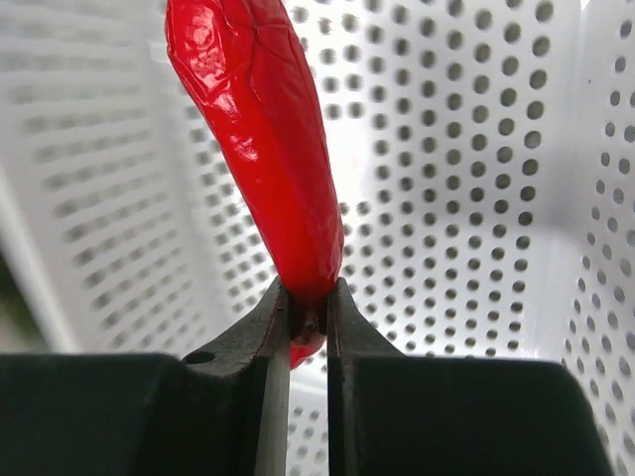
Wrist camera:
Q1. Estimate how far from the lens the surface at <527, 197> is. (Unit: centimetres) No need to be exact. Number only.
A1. 17

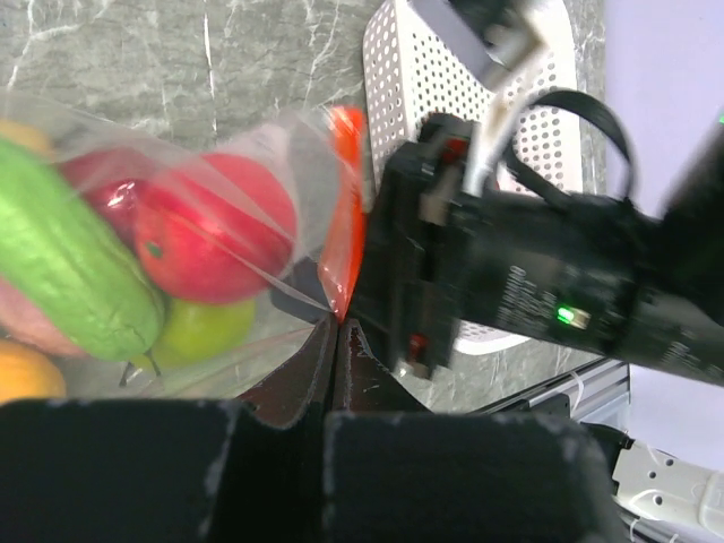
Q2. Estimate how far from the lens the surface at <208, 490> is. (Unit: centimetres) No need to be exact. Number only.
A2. 3

